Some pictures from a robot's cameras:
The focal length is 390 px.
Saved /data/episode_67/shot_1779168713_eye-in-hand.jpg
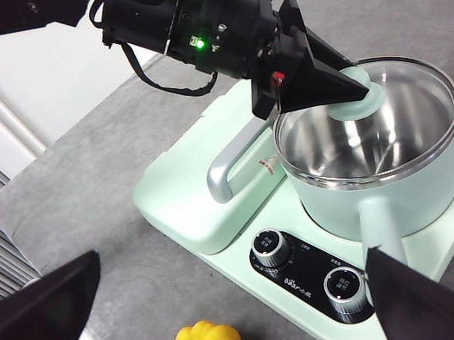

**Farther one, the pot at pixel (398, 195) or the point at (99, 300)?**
point at (99, 300)

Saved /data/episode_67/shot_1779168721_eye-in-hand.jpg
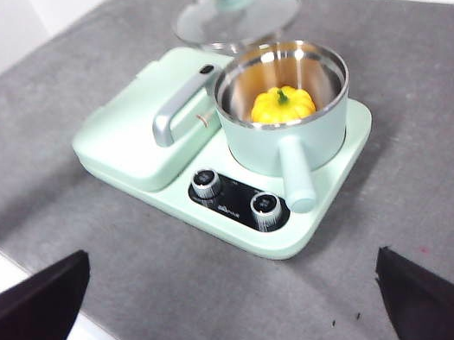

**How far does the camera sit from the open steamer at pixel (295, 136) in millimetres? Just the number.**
419

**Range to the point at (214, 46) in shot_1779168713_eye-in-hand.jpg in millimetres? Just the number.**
288

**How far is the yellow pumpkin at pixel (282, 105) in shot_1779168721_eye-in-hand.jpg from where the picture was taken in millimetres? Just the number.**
474

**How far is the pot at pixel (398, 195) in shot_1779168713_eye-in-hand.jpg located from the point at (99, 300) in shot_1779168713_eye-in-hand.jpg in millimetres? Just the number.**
402

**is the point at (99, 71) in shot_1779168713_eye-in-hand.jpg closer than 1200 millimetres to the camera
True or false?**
false

